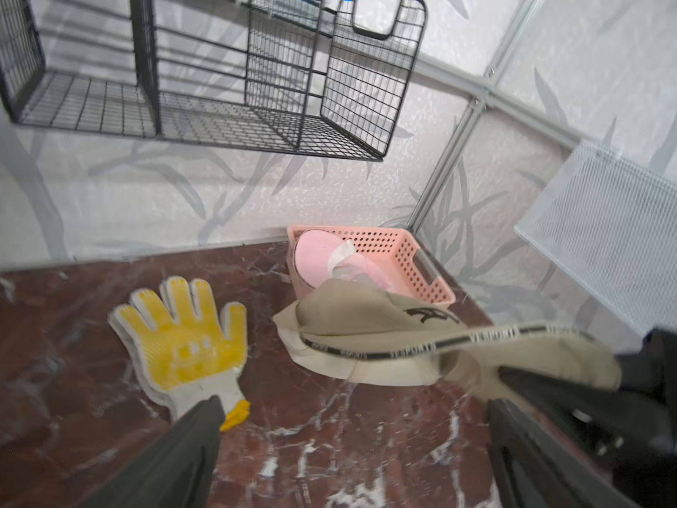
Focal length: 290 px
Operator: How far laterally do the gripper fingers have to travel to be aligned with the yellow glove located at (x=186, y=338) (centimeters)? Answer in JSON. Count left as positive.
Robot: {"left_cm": 23.1}
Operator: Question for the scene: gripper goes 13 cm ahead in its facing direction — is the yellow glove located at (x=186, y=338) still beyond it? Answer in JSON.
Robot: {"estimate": true}
